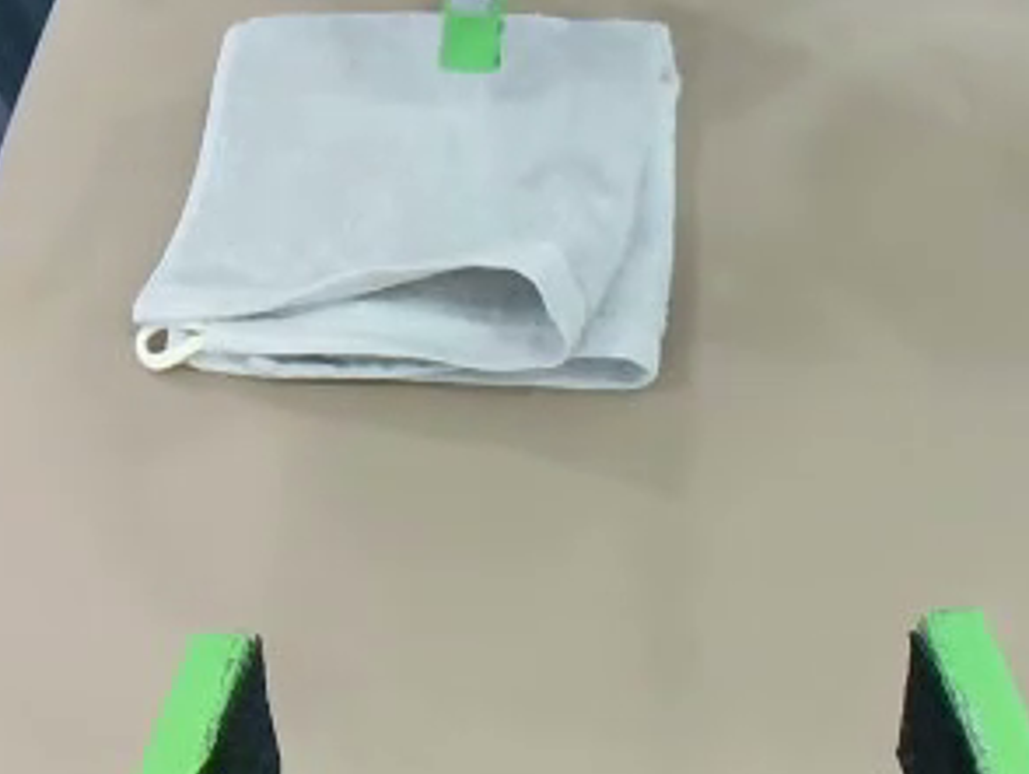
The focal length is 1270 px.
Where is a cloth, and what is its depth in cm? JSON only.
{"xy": [400, 218], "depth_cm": 50.6}
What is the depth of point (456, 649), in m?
0.416
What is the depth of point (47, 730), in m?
0.403
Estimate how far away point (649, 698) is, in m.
0.407
